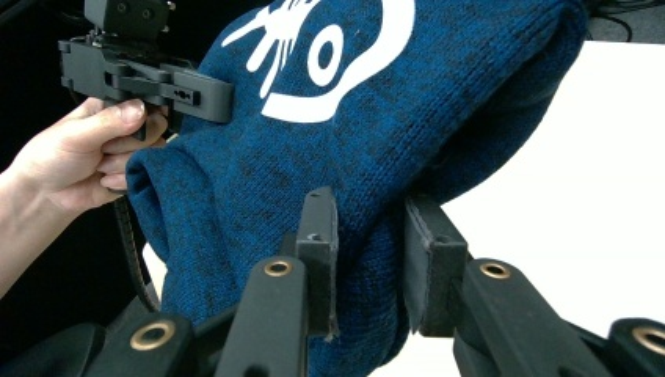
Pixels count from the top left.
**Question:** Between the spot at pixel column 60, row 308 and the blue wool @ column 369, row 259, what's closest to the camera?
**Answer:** blue wool @ column 369, row 259

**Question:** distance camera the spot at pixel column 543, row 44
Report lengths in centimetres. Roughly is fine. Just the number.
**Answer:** 7

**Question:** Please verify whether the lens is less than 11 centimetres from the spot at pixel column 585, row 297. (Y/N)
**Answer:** N

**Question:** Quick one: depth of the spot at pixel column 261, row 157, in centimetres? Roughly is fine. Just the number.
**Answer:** 14

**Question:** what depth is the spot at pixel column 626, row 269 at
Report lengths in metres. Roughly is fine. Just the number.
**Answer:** 0.25

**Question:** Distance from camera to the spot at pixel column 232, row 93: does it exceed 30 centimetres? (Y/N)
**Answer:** N

